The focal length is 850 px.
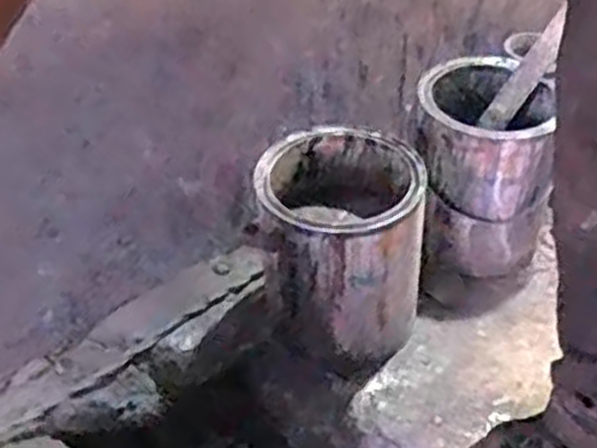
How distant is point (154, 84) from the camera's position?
83.9 centimetres

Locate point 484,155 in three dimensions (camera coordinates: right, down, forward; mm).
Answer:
(197, -73, 890)

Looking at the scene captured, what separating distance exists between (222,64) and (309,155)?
0.134m

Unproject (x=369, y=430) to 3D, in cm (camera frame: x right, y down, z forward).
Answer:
(7.3, 21.2, 86.4)

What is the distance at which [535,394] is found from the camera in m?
0.878

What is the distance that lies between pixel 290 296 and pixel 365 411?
143 millimetres

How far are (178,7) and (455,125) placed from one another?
12.16 inches

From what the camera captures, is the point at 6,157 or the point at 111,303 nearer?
the point at 6,157

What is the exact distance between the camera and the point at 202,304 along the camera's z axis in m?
1.015

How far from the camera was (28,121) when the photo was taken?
0.764 m

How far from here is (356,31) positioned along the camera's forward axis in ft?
3.294

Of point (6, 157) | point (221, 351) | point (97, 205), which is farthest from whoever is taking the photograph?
point (221, 351)

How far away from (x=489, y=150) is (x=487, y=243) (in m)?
0.140

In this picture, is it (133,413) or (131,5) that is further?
(133,413)

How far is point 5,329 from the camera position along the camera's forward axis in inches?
34.58

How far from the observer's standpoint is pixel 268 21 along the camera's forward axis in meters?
0.887

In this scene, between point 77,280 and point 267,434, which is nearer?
point 77,280

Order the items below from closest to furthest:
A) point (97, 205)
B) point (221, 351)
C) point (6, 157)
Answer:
point (6, 157) < point (97, 205) < point (221, 351)

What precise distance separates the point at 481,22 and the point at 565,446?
645mm

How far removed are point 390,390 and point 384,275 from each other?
0.140 meters

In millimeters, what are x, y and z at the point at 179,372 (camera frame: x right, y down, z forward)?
(-133, 168, 958)

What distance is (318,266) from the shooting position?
2.629ft

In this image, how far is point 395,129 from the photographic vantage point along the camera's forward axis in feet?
3.804
